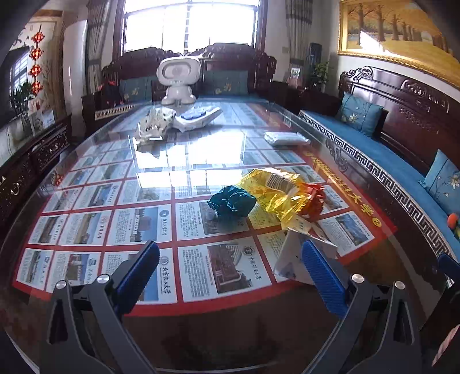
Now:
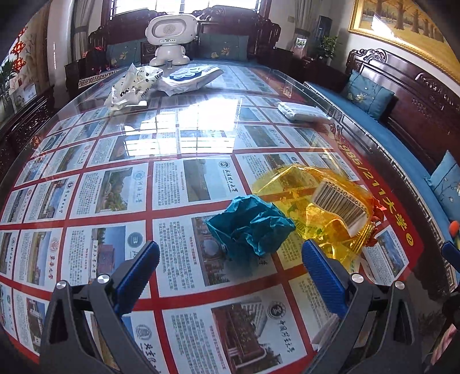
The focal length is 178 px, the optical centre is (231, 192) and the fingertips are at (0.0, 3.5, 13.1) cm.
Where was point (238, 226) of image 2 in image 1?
[223, 199]
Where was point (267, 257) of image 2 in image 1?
[243, 221]
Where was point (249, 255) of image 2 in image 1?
[231, 218]
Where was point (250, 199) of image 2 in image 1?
[230, 186]
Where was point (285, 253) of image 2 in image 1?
[255, 221]
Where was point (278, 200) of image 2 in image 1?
[252, 191]
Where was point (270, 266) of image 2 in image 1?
[244, 226]
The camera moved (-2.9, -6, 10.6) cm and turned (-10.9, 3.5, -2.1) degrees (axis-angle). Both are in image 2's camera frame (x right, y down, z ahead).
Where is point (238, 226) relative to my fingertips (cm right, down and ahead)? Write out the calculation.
In image 1: (223, 199)
Lens distortion: small
Corrected for the turn = (223, 199) rotated by (10.9, -3.5, 2.1) degrees = (212, 164)
Parallax in y = 164 - 226 = -62 px
Pixels from centre = 164 - 192 = -28 px
Depth = (focal length * move down - pixels from centre * move ahead) / parallax = (178 * (-6) - (-28) * 10.6) / (-62) = (-1068 - (-296.8)) / (-62) = -771.2 / (-62) = 12.4 cm
Right of the camera = (x - centre x) * depth / focal length = (238 - 231) * 12.4 / 178 = 0.5 cm
Down from the camera = (y - centre y) * depth / focal length = (226 - 192) * 12.4 / 178 = 2.4 cm
Offset = (right, down, depth) - fingertips = (0.5, 2.4, 12.4) - (0.0, 3.5, 13.1) = (0.5, -1.1, -0.7) cm
Between the fingers? maybe
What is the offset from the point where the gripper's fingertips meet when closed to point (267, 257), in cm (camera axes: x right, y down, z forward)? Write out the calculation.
In image 1: (243, 221)
Lens distortion: small
Corrected for the turn = (243, 221) rotated by (10.9, -3.5, 2.1) degrees = (232, 187)
Parallax in y = 187 - 257 = -70 px
Pixels from centre = 187 - 192 = -5 px
Depth = (focal length * move down - pixels from centre * move ahead) / parallax = (178 * (-6) - (-5) * 10.6) / (-70) = (-1068 - (-53)) / (-70) = -1015 / (-70) = 14.5 cm
Right of the camera ≈ 3.2 cm
Down from the camera ≈ 5.7 cm
Offset = (right, down, depth) - fingertips = (3.2, 5.7, 14.5) - (0.0, 3.5, 13.1) = (3.2, 2.2, 1.4) cm
Between the fingers? no
